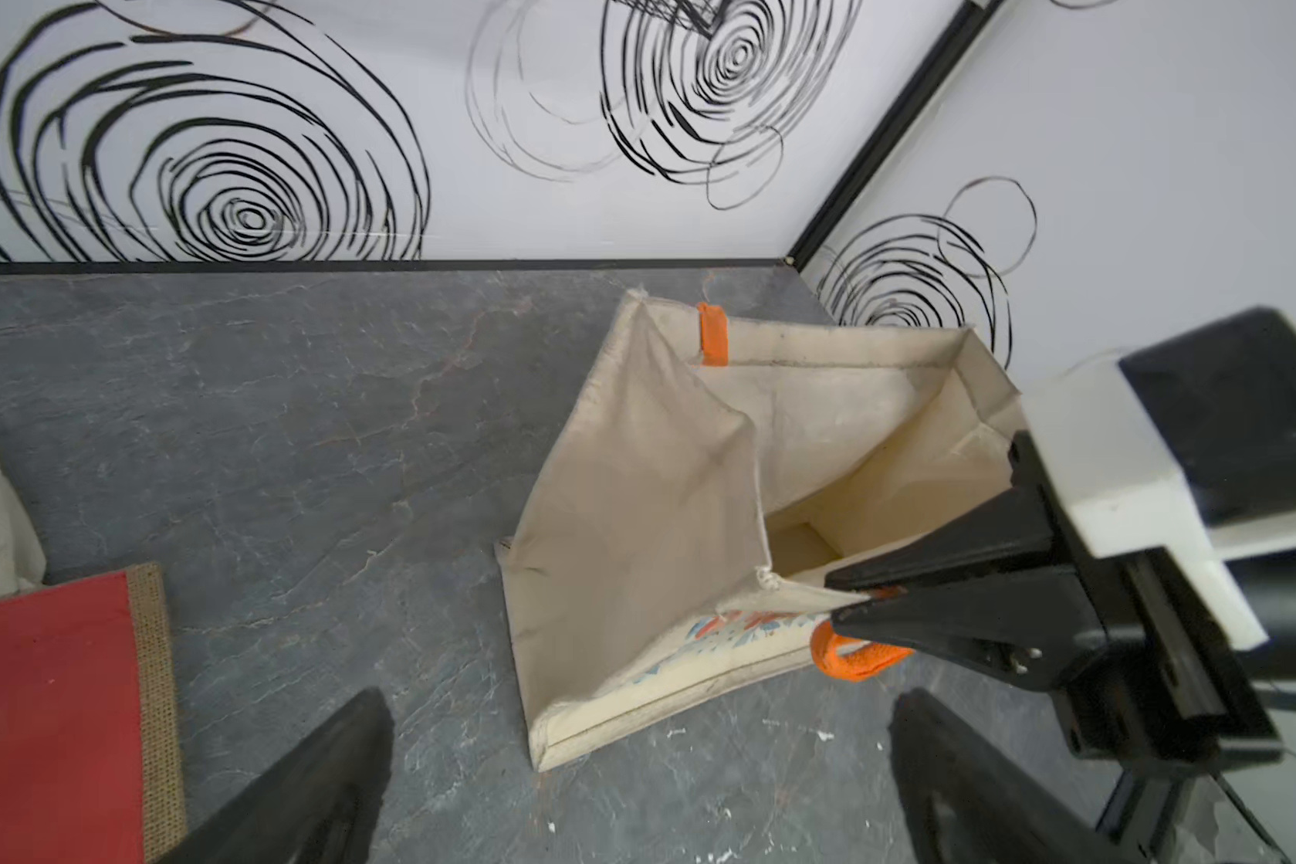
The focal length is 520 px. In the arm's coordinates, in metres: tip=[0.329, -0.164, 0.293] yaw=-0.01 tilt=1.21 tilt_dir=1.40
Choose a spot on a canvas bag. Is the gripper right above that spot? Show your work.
Canvas bag: pixel (730, 479)
Going straight down, the gripper lands at: (448, 827)
Error right in the image ≈ 0.059 m
Error up in the image ≈ 0.093 m
Image right, in the arm's axes = (cos(yaw), sin(yaw)) = (cos(-0.01), sin(-0.01)) = (1.000, -0.010)
Image up, in the arm's axes = (-sin(yaw), cos(yaw)) = (0.010, 1.000)
Move = error right × image right + error up × image up = 0.059 × (1.000, -0.010) + 0.093 × (0.010, 1.000) = (0.060, 0.092) m
Target = tip + move = (0.329, -0.164) + (0.060, 0.092) = (0.389, -0.072) m
Length of the move = √(0.060² + 0.092²) = 0.110 m
Lined up (within 0.02 m)? 0.110 ≥ 0.02, so no
